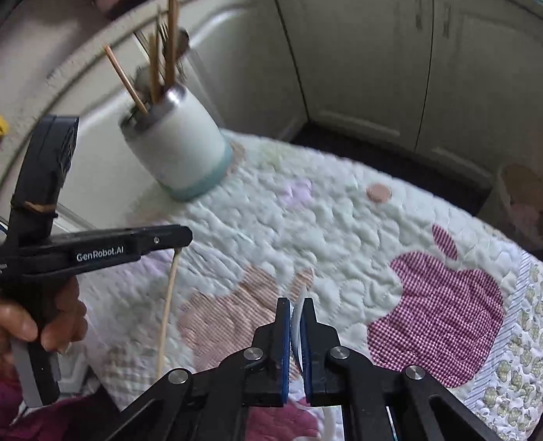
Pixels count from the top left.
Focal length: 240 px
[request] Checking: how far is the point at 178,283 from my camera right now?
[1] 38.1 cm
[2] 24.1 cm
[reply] [2] 24.1 cm
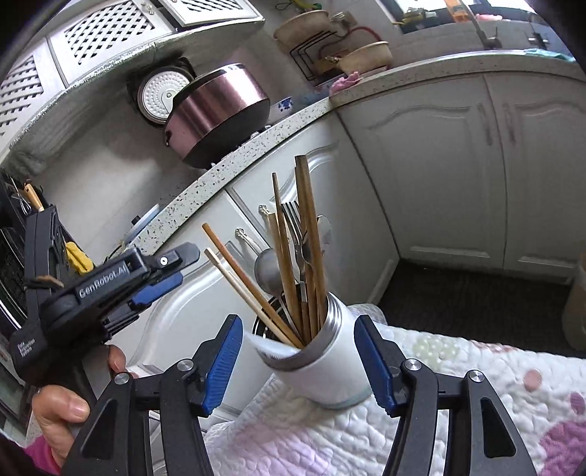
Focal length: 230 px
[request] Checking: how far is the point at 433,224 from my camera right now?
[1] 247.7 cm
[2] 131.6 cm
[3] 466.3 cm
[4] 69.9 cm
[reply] [4] 69.9 cm
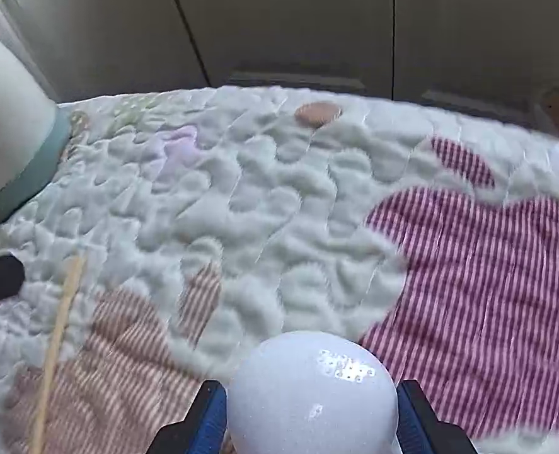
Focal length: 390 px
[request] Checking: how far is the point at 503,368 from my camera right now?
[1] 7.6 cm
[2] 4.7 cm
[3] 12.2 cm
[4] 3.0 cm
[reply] [3] 12.2 cm
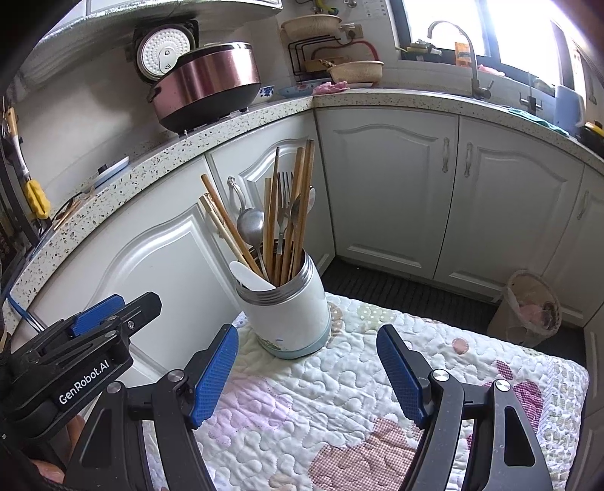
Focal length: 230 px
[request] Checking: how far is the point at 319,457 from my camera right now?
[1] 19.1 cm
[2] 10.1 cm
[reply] [1] 19.1 cm
